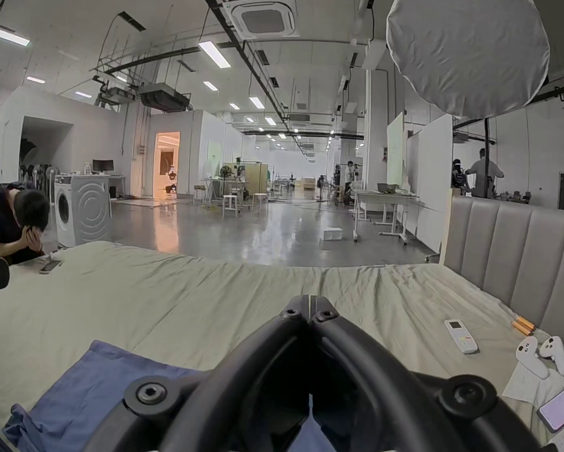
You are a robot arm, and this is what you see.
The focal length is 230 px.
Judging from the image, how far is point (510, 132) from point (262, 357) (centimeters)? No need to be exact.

around 927 centimeters

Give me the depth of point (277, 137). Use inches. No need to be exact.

around 282 inches

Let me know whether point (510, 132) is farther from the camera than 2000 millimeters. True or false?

true

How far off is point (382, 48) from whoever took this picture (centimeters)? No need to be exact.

around 303 centimeters

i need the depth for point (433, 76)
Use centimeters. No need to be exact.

around 81 centimeters

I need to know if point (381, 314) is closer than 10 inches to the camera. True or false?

false

